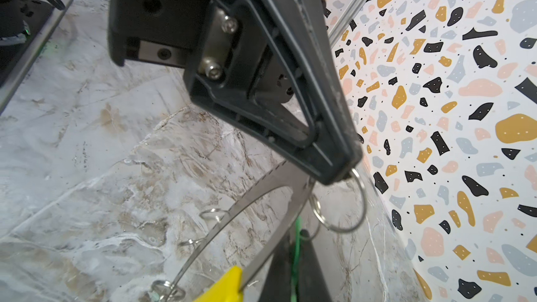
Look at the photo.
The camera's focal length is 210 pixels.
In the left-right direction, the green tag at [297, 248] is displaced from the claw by 0.002m to the right.
